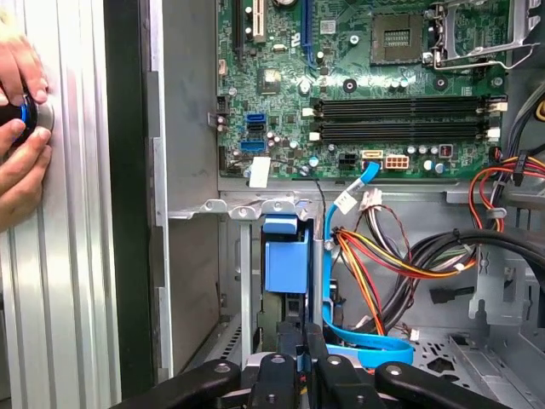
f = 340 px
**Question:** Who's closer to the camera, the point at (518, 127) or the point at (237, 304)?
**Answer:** The point at (518, 127).

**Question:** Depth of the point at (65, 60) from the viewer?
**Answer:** Approximately 14 inches.

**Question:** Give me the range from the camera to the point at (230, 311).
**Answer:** Approximately 13 inches.

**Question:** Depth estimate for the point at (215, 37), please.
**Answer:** Approximately 12 inches.

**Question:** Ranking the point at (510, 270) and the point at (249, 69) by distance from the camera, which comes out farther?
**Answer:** The point at (249, 69).

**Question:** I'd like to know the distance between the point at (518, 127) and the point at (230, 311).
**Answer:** Approximately 12 inches.

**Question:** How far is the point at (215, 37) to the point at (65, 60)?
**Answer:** Approximately 7 inches.

